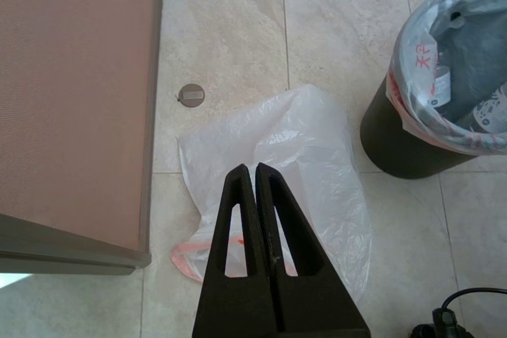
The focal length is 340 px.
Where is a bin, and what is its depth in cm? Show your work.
Location: (395, 150)
Edge pixels: (366, 111), (438, 172)
Size in the image = √((438 - 366)² + (172 - 111)²) = 94 px
True size ≈ 17.6 cm
Distance = focal length × true size / size in the image = 340 × 17.6 / 94 = 63.7 cm
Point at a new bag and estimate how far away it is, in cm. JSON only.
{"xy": [307, 150], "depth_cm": 56.7}
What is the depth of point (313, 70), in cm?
79.3
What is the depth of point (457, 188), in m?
0.703
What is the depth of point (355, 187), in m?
0.580
